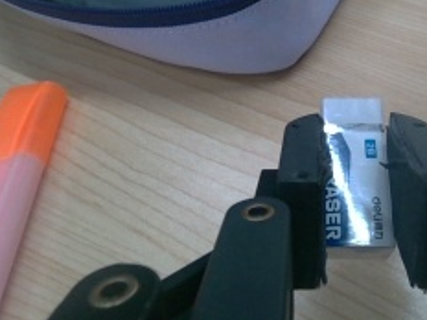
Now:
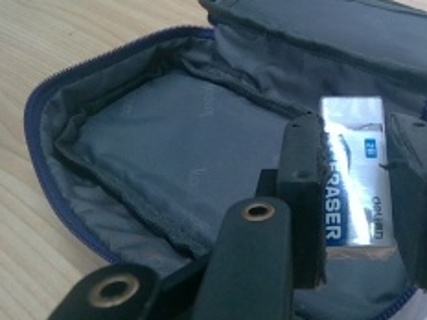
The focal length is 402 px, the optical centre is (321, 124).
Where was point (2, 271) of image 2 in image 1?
out of view
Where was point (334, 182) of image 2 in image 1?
moved
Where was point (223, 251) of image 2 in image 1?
on the gripper
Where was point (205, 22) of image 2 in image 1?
out of view
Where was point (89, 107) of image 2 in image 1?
out of view
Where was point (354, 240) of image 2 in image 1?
moved
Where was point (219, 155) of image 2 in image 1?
out of view
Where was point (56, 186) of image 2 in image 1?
out of view
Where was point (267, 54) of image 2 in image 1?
out of view
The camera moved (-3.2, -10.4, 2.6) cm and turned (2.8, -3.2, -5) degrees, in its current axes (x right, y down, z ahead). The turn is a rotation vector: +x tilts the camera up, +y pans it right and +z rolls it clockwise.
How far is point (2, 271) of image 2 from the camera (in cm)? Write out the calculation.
Same point in image 1: out of view, so can't triangulate
Estimated depth ~ 19.5 cm
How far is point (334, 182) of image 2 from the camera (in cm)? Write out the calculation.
Same point in image 1: it moved, so can't triangulate
Estimated depth ~ 9.6 cm
